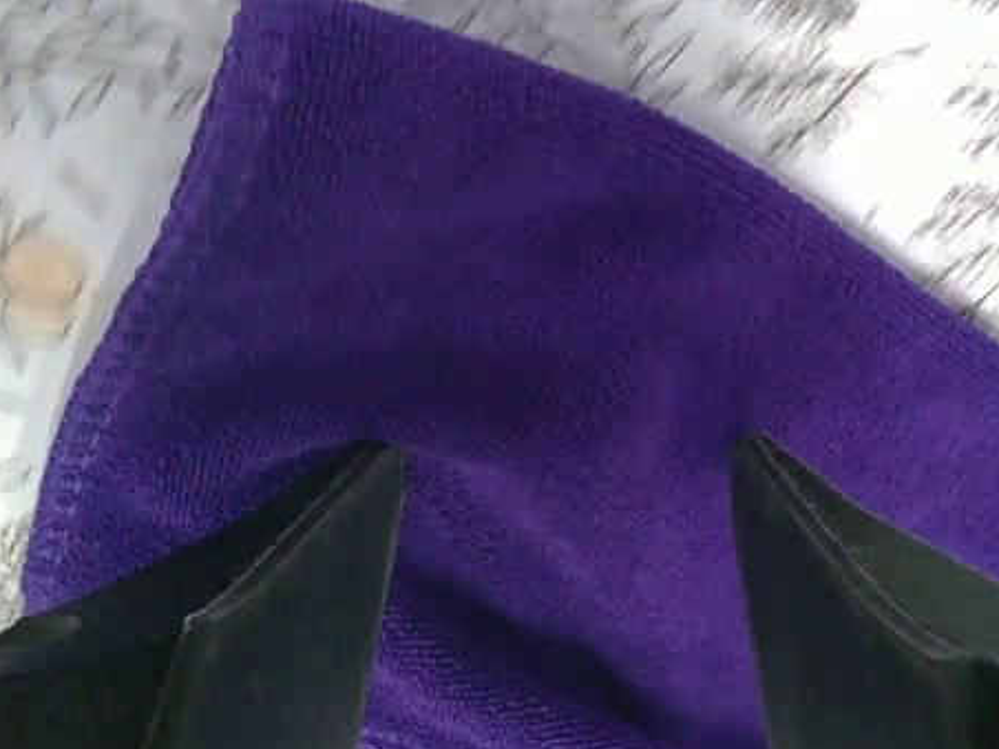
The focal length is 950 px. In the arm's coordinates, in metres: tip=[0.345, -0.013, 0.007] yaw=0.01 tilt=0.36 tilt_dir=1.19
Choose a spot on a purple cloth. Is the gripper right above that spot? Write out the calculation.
Purple cloth: pixel (476, 272)
Going straight down, the gripper lands at: (564, 450)
Offset right in the image ≈ -0.013 m
Offset up in the image ≈ 0.030 m
Image right, in the arm's axes = (cos(yaw), sin(yaw)) = (cos(0.01), sin(0.01)) = (1.000, 0.010)
Image up, in the arm's axes = (-sin(yaw), cos(yaw)) = (-0.010, 1.000)
Move = offset right * image right + offset up * image up = -0.013 * (1.000, 0.010) + 0.030 * (-0.010, 1.000) = (-0.013, 0.030) m
Goal = tip + move = (0.345, -0.013) + (-0.013, 0.030) = (0.332, 0.017) m
Distance to move = sqrt((-0.013)^2 + 0.030^2) = 0.033 m
Lined up (within 0.02 m)? 0.033 >= 0.02, so no
